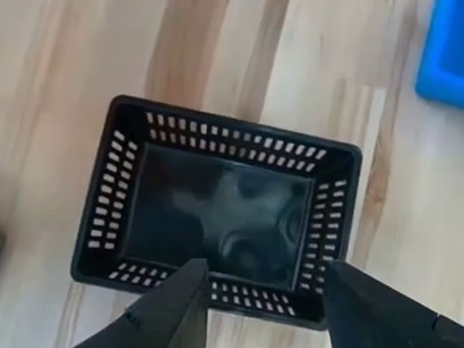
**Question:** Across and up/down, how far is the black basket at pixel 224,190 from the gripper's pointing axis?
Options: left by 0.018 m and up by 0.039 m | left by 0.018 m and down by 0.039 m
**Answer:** left by 0.018 m and down by 0.039 m

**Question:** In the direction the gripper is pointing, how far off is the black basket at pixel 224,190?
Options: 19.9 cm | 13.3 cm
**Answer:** 19.9 cm

